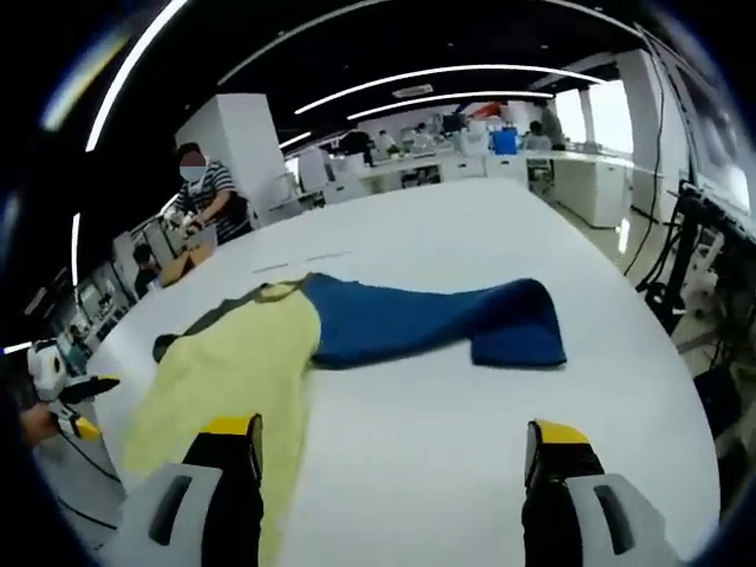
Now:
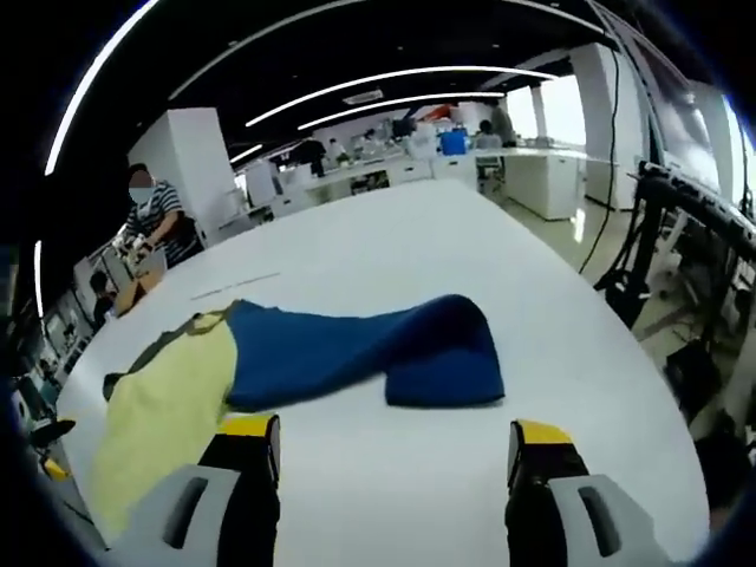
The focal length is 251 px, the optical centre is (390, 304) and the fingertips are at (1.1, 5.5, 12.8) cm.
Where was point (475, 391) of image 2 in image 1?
[544, 356]
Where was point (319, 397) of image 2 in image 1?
[410, 357]
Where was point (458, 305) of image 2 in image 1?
[532, 287]
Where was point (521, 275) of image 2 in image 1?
[576, 271]
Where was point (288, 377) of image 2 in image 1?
[378, 339]
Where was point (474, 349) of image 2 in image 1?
[542, 324]
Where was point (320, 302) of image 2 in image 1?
[397, 279]
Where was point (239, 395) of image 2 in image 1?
[326, 353]
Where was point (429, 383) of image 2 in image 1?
[507, 349]
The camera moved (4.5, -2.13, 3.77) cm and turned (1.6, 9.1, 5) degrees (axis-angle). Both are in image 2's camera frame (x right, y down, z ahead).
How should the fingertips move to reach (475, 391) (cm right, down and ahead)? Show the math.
In image 1: (544, 356)
Lens distortion: large, but it mostly cancels out here
With the camera's turn undone = (544, 356) rotated by (-1.6, -9.1, -5) degrees = (498, 348)
Shift in y = 348 - 391 = -43 px
Pixels from centre = 348 - 304 = 44 px
Depth = (focal length · move down - pixels from centre · move ahead) / shift = (251 · (-2.13) - 44 · 3.77) / (-43) = (-534.63 - 165.88) / (-43) = -700.51 / (-43) = 16.3 cm
Right of the camera ≈ 6.0 cm
Down from the camera ≈ 6.2 cm
From the fingertips = (right, down, depth) - fingertips = (6.0, 6.2, 16.3) - (1.1, 5.5, 12.8) = (4.9, 0.7, 3.5) cm
Between the fingers? no
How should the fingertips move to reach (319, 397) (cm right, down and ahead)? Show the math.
In image 1: (410, 357)
Lens distortion: too large to triangulate
Estimated depth ≈ 19.2 cm
Right of the camera ≈ -5.9 cm
Down from the camera ≈ 7.7 cm
From the fingertips = (right, down, depth) - fingertips = (-5.9, 7.7, 19.2) - (1.1, 5.5, 12.8) = (-7.0, 2.2, 6.4) cm
Between the fingers? no
